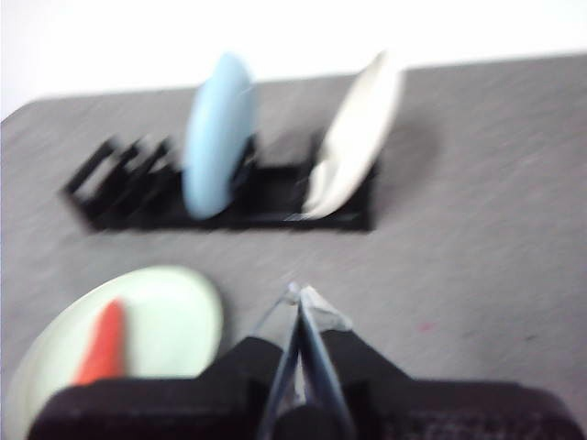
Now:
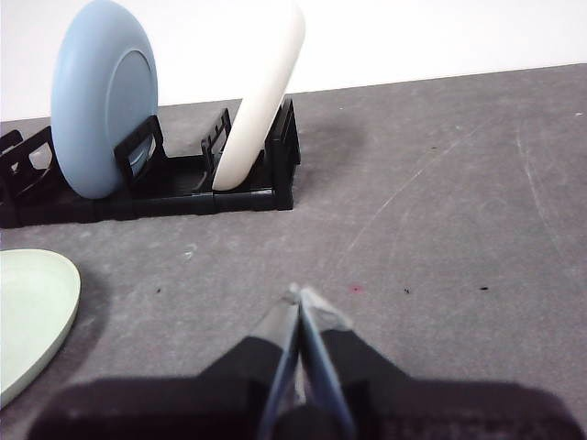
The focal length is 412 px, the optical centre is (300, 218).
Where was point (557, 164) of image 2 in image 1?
out of view
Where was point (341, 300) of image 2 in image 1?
[415, 337]
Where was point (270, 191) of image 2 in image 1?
[353, 215]
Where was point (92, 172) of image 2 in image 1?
[209, 205]
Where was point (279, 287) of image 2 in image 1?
[364, 318]
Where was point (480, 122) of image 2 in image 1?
[559, 131]
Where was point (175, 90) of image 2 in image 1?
[255, 70]
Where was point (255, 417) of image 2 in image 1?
on the gripper
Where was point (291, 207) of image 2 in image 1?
[371, 229]
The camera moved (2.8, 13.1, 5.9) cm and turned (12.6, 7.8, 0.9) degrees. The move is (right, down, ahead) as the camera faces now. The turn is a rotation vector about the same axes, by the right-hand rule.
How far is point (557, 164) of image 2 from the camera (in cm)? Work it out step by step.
Match in image 1: out of view, so can't triangulate
Estimated depth: about 42.2 cm
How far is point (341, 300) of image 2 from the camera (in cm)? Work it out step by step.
Match in image 1: (415, 337)
Lens distortion: small
With the camera's turn undone = (415, 337) rotated by (-12.6, -7.8, -0.9) degrees = (367, 437)
Shift in y = 437 - 300 = 137 px
Pixels from centre = 437 - 218 = 219 px
Depth = (focal length * move down - pixels from centre * move ahead) / shift = (412 * 13.1 - 219 * 5.9) / 137 = (5397.2 - 1292.1) / 137 = 4105.1 / 137 = 30.0 cm
